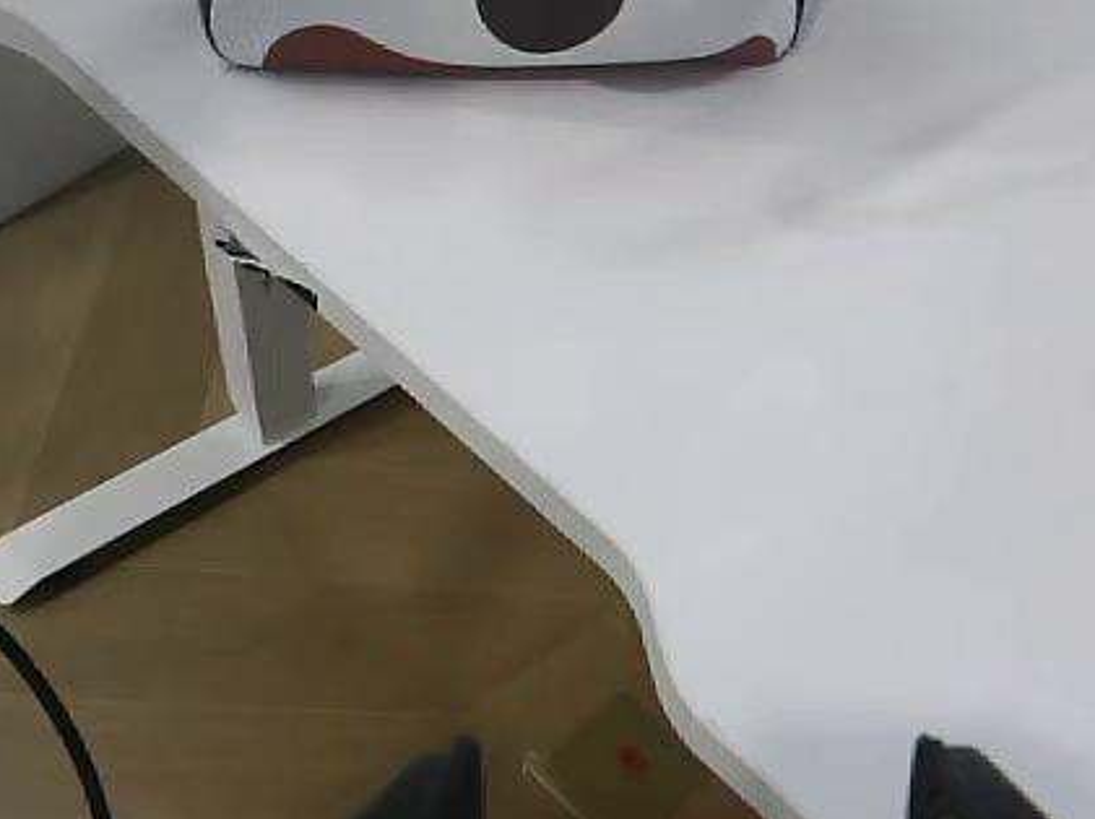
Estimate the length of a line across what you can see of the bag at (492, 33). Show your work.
True size: about 23.0 cm
Opposite edges: (206, 33), (794, 33)
Apparent size = 794 - 206 = 588 px
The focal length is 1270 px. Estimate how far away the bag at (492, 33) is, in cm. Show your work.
Depth = focal length * true size / apparent size = 1270 * 23.0 / 588 = 49.7 cm
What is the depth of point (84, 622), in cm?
126.4
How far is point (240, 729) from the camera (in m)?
1.221
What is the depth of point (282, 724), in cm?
123.3
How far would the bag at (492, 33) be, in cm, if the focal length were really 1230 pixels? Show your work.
Depth = focal length * true size / apparent size = 1230 * 23.0 / 588 = 48.1 cm
